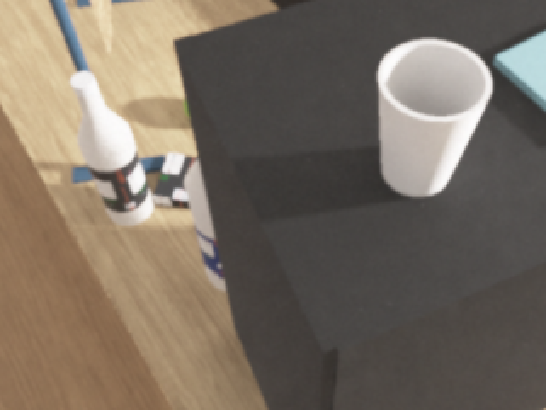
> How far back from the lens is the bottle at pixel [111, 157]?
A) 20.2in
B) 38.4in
B) 38.4in
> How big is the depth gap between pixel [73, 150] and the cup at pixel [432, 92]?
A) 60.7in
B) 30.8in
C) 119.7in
B) 30.8in
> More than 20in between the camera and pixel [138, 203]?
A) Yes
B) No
A) Yes
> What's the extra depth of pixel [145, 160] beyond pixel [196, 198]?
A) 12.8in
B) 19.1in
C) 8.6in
A) 12.8in
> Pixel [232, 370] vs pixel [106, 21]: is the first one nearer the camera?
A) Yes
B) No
A) Yes
